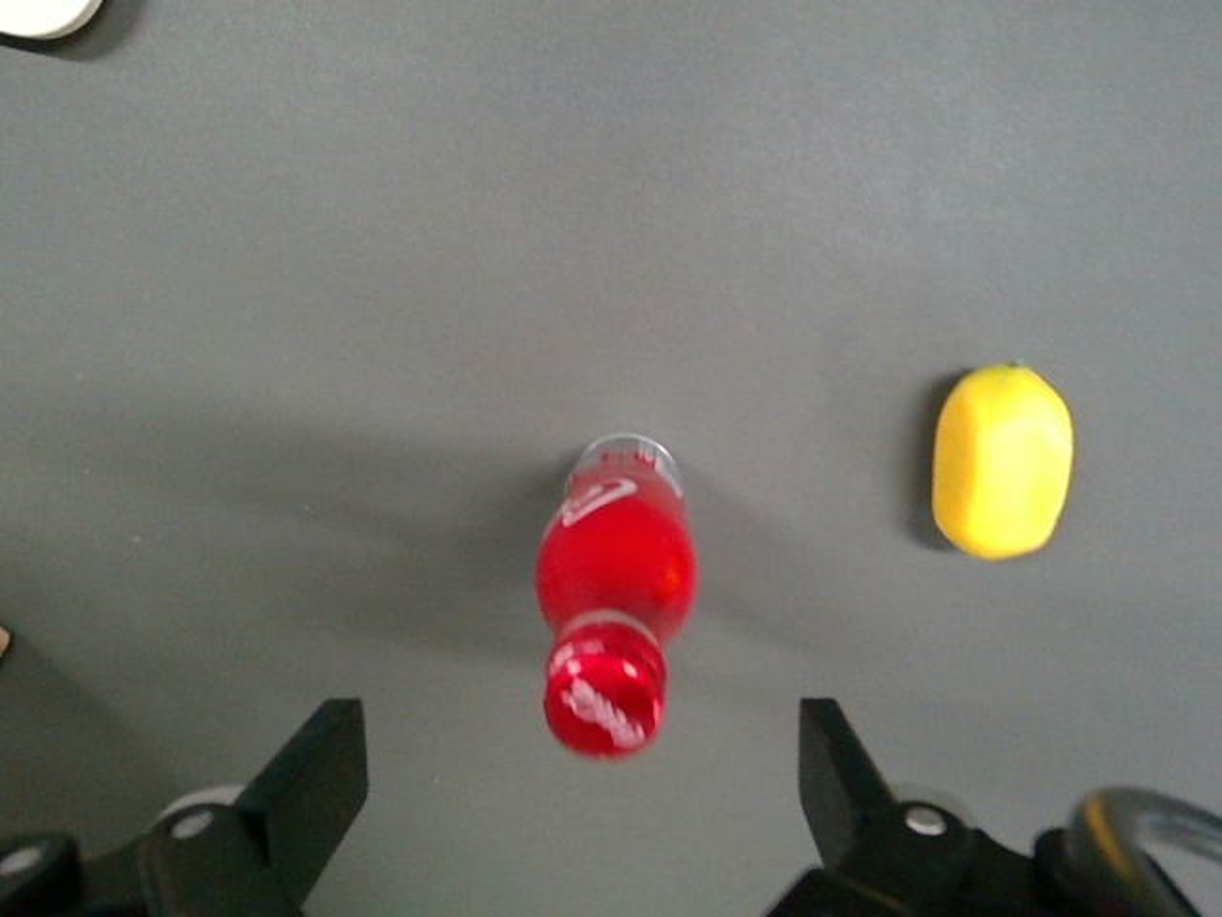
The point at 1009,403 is 3.8 cm above the tabletop.
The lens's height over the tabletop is 32.9 cm.
